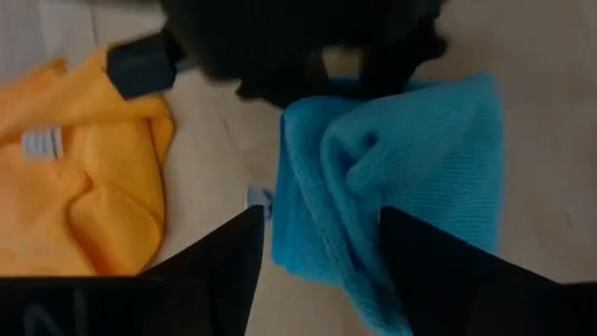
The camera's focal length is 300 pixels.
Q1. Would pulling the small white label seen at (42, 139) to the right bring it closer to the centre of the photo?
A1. Yes.

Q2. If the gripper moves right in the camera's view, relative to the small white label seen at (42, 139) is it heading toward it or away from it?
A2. Away from it.

